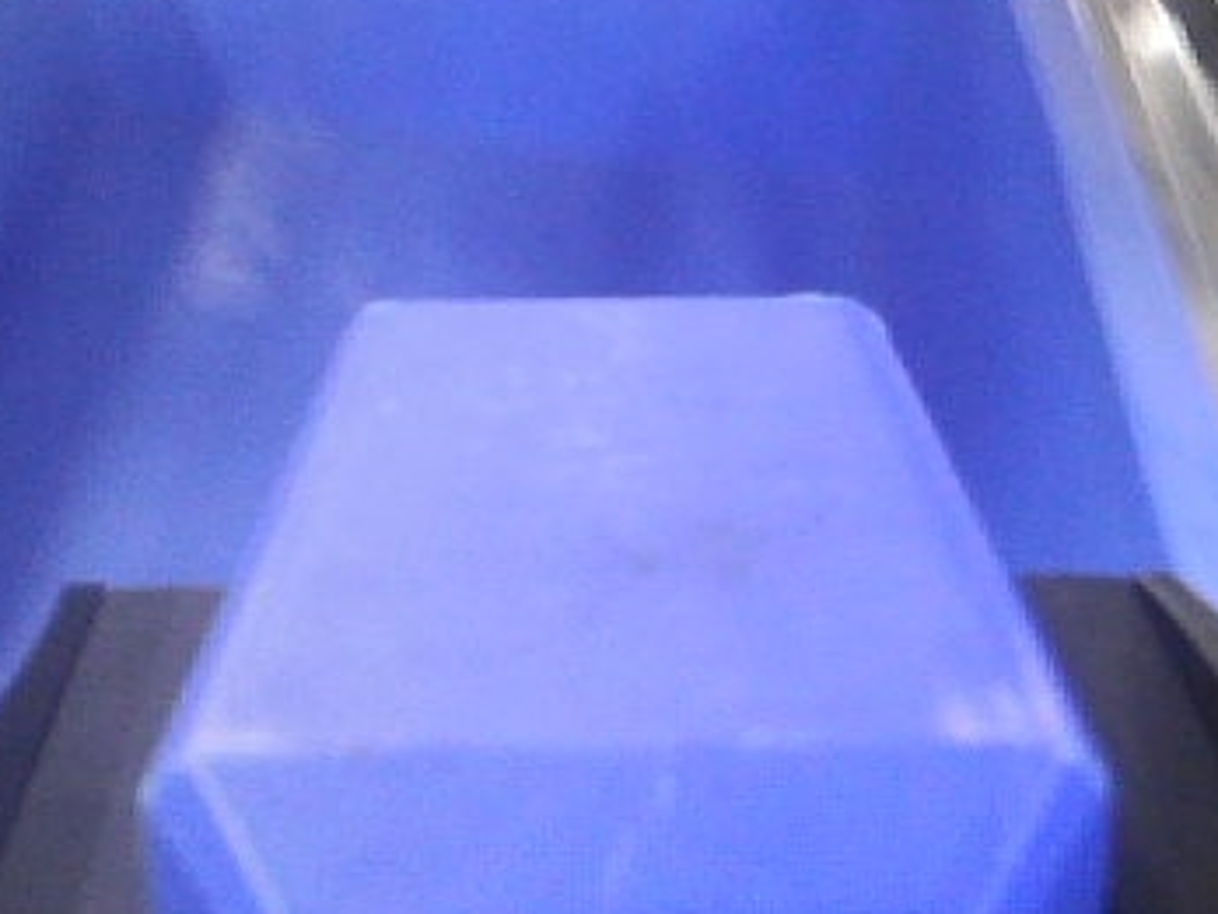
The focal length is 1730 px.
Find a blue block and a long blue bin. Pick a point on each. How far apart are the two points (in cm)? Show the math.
Blue block: pixel (631, 765), depth ≈ 7.1 cm
Long blue bin: pixel (124, 36), depth ≈ 66.4 cm
Difference in the image plane ≈ 21.1 cm
Depth difference = 66.4 - 7.1 = 59.3 cm
Total distance = sqrt(difference in the image plane^2 + depth difference^2) = sqrt(21.1^2 + 59.3^2) = 62.9 cm
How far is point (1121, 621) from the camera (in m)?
0.105
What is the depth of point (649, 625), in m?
0.081
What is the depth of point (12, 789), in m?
0.088
